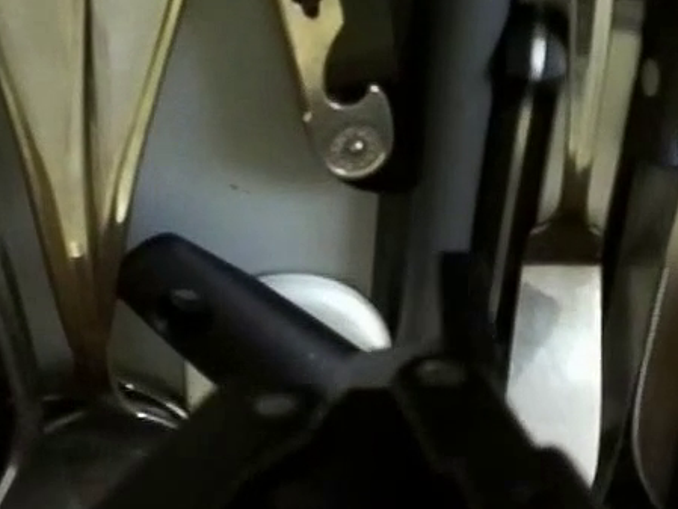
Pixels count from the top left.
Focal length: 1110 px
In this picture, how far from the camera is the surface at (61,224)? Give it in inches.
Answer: About 8.8 inches from the camera.
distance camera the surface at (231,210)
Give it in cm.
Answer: The depth is 24.2 centimeters.
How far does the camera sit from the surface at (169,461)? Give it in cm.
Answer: I'd estimate 11.1 centimeters.
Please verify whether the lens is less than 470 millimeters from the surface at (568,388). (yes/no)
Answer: yes
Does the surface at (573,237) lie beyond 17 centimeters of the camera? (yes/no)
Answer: yes
